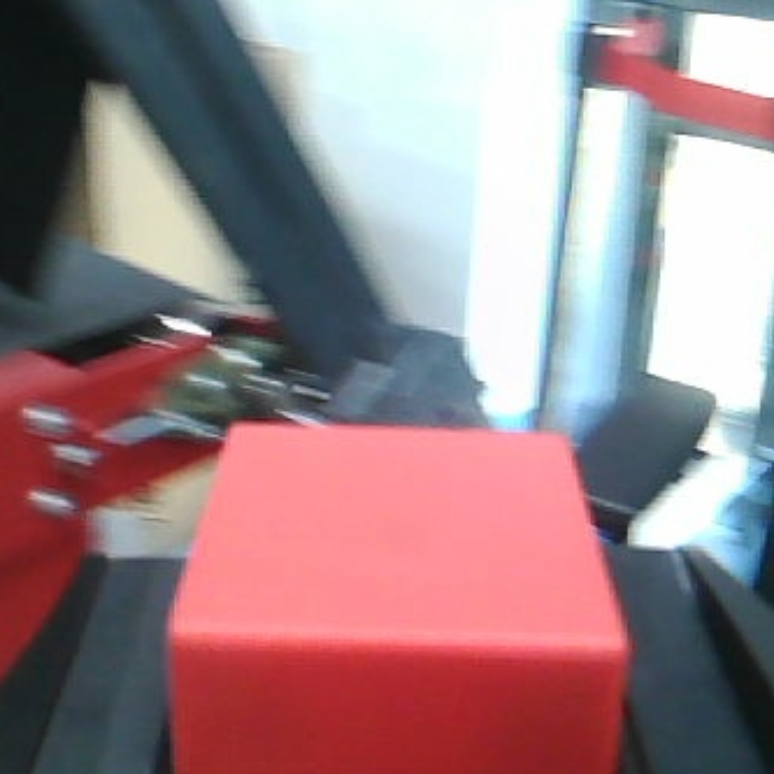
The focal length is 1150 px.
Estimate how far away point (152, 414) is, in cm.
72.4
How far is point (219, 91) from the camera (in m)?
0.69
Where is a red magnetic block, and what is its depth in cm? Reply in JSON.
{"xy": [400, 649], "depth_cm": 7.8}
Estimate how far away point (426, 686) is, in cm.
7.9
